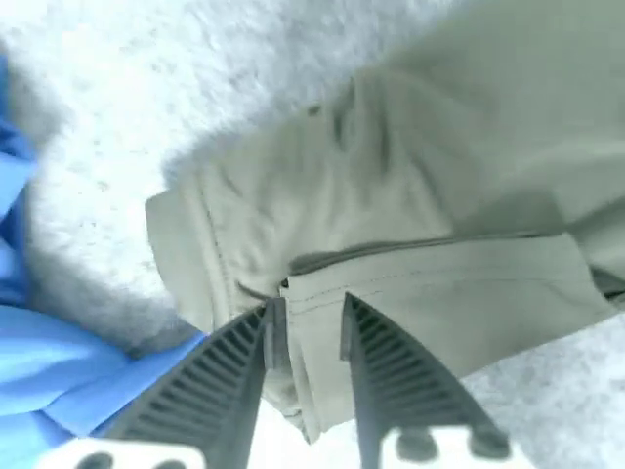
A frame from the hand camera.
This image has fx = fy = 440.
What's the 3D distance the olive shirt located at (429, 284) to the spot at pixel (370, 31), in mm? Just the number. 100
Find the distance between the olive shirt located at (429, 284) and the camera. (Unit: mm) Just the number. 174
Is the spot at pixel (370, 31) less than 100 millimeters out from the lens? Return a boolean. False
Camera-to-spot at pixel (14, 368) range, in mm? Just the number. 172
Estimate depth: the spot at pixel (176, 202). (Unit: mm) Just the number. 167
